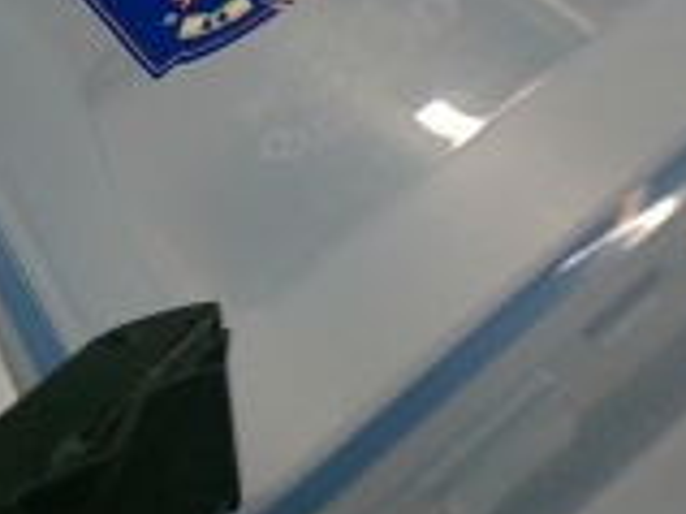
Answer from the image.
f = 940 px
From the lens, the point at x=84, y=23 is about 170 mm away.
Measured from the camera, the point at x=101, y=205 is 152 mm away.
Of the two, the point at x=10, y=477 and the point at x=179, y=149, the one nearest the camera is the point at x=10, y=477.
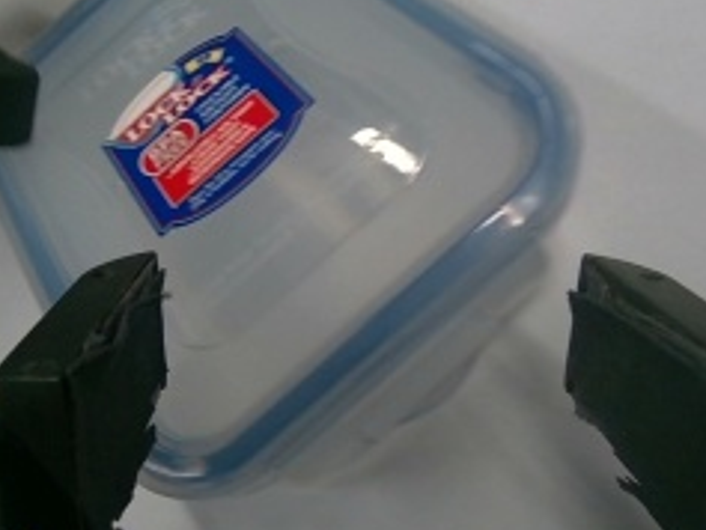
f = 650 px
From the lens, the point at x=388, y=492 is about 137 mm away.
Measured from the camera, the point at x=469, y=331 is 143 mm away.
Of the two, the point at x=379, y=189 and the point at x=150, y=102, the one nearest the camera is the point at x=379, y=189.
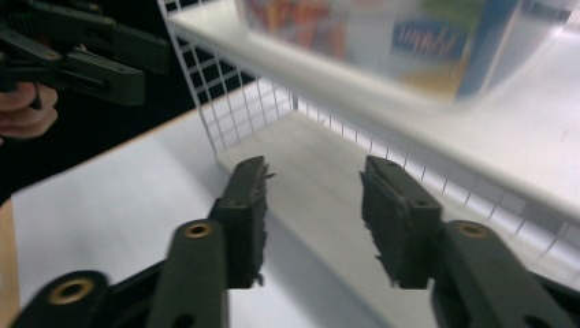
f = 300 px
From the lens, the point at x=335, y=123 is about 451 mm away.
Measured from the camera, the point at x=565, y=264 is 263 mm away.
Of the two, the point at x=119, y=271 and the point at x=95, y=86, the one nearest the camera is the point at x=95, y=86.
